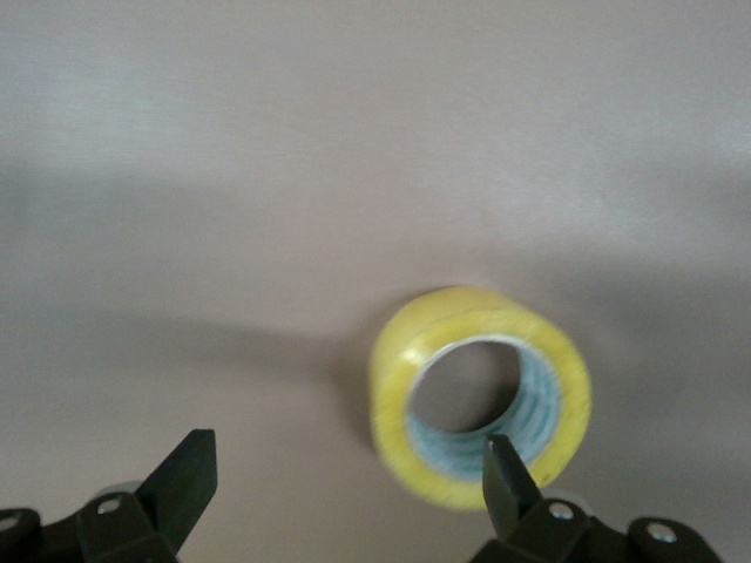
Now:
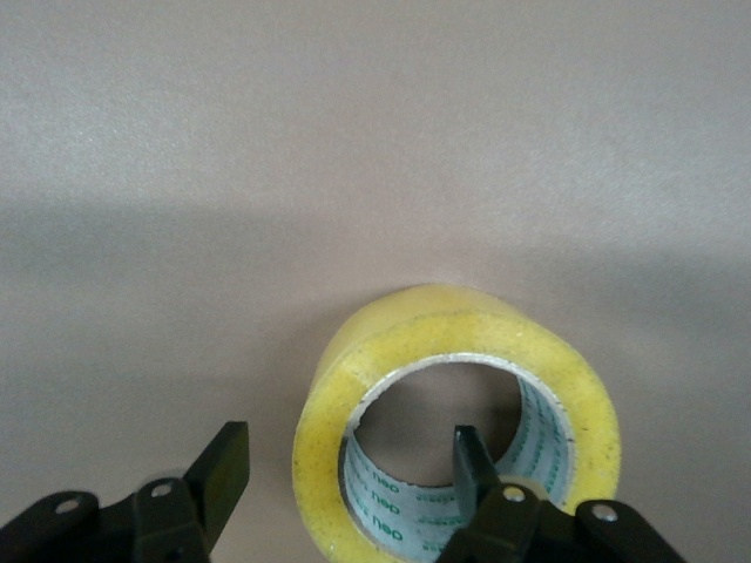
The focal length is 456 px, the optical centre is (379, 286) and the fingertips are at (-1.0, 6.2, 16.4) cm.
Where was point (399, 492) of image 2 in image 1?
[436, 433]
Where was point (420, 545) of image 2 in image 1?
[451, 466]
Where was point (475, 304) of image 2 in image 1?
[495, 303]
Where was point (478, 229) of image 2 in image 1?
[497, 245]
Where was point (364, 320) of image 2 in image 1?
[415, 315]
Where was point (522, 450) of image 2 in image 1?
[522, 405]
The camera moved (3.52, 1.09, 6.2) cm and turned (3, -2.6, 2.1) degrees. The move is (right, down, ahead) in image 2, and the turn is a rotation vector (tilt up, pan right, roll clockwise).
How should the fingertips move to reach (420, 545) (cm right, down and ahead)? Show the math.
Match in image 1: (451, 466)
Lens distortion: small
Without the rotation = (451, 466) rotated by (-3, 2.6, -2.1) degrees = (481, 493)
Shift in x = 481 − 420 = 61 px
Pixels from centre = 481 − 379 = 102 px
Depth = (focal length × move right − pixels from centre × move ahead) / shift = (456 × 3.52 − 102 × 6.2) / 61 = (1605.12 − 632.4) / 61 = 972.72 / 61 = 15.9 cm
Right of the camera = (x − centre x) × depth / focal length = (420 − 379) × 15.9 / 456 = 1.4 cm
Down from the camera = (y − centre y) × depth / focal length = (545 − 286) × 15.9 / 456 = 9.0 cm
From the fingertips = (right, down, depth) − fingertips = (1.4, 9.0, 15.9) − (-1.0, 6.2, 16.4) = (2.4, 2.8, -0.5) cm
Between the fingers? no
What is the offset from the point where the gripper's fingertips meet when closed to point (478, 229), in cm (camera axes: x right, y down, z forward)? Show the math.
Match in image 1: (497, 245)
Lens distortion: small
Without the rotation = (497, 245) rotated by (-3, 2.6, -2.1) degrees = (518, 264)
Shift in x = 518 − 478 = 40 px
Pixels from centre = 518 − 379 = 139 px
Depth = (focal length × move right − pixels from centre × move ahead) / shift = (456 × 3.52 − 139 × 6.2) / 40 = (1605.12 − 861.8) / 40 = 743.32 / 40 = 18.6 cm
Right of the camera = (x − centre x) × depth / focal length = (478 − 379) × 18.6 / 456 = 4.0 cm
Down from the camera = (y − centre y) × depth / focal length = (229 − 286) × 18.6 / 456 = -2.3 cm
From the fingertips = (right, down, depth) − fingertips = (4.0, -2.3, 18.6) − (-1.0, 6.2, 16.4) = (5.0, -8.5, 2.2) cm
Between the fingers? no
